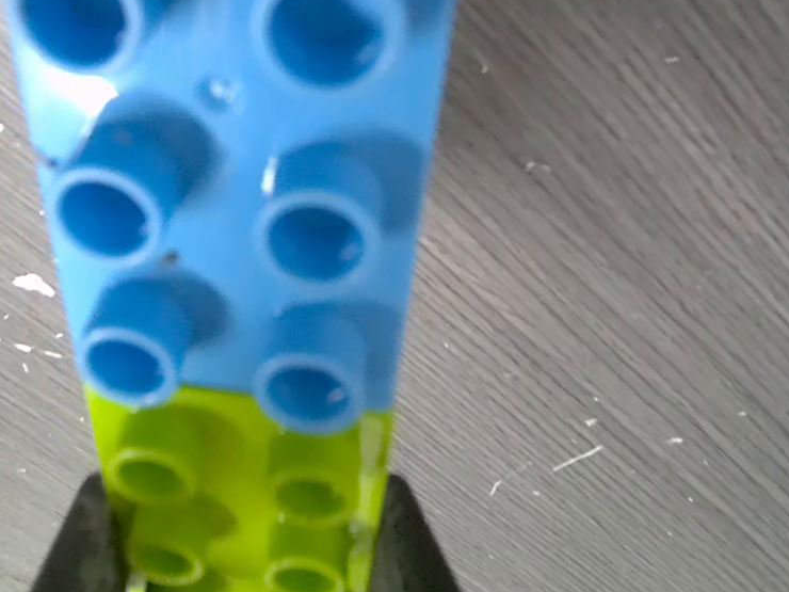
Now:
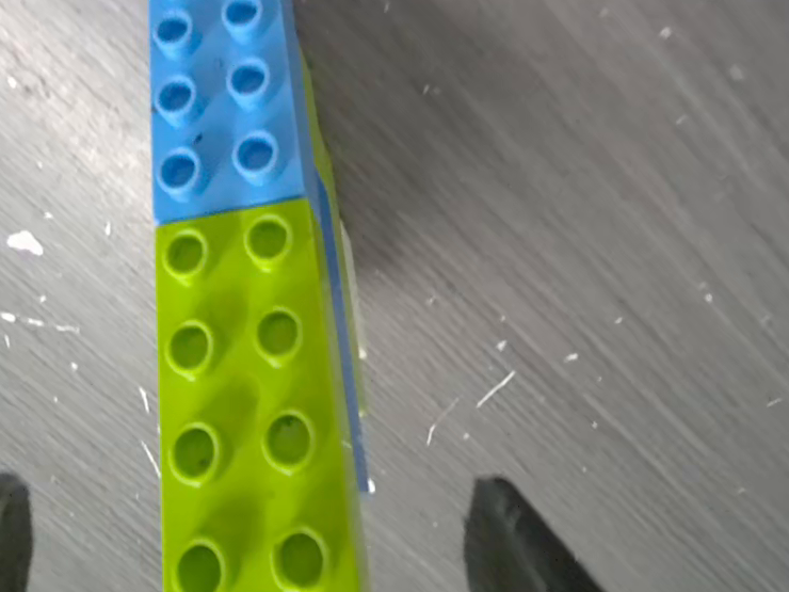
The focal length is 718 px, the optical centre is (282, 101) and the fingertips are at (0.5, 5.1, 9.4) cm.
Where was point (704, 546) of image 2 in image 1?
out of view
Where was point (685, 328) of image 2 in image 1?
out of view
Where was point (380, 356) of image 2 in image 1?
[442, 418]
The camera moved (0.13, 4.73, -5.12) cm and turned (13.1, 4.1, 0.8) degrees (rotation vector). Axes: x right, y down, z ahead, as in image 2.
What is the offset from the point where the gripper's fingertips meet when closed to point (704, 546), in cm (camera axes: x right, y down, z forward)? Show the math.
In image 1: out of view, so can't triangulate
Depth by eye ~ 24.0 cm
Right of the camera ~ 14.2 cm
Down from the camera ~ 13.9 cm
From the fingertips = (right, down, depth) - fingertips = (14.2, 13.9, 24.0) - (0.5, 5.1, 9.4) = (13.7, 8.8, 14.6) cm
Between the fingers? no
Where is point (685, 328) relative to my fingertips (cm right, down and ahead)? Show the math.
In image 1: out of view, so can't triangulate
Depth by eye ~ 21.1 cm
Right of the camera ~ 11.9 cm
Down from the camera ~ 6.2 cm
From the fingertips = (right, down, depth) - fingertips = (11.9, 6.2, 21.1) - (0.5, 5.1, 9.4) = (11.4, 1.1, 11.7) cm
Between the fingers? no
